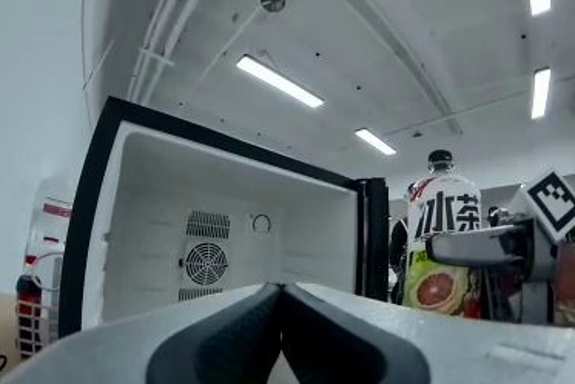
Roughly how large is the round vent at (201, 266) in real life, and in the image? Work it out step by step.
True span ≈ 8.1 cm
Edge pixels: (190, 278), (220, 249)
Span in pixels = sqrt((220 - 190)^2 + (278 - 249)^2) = 42 px
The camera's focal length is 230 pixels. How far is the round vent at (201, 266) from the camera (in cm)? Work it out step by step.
Distance = focal length * true span / span in pixels = 230 * 8.1 / 42 = 44.4 cm
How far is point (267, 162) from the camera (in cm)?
30.5
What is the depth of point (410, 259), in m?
0.217
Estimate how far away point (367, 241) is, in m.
0.382
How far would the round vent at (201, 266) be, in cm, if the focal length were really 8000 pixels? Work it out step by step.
Distance = focal length * true span / span in pixels = 8000 * 8.1 / 42 = 1542.9 cm
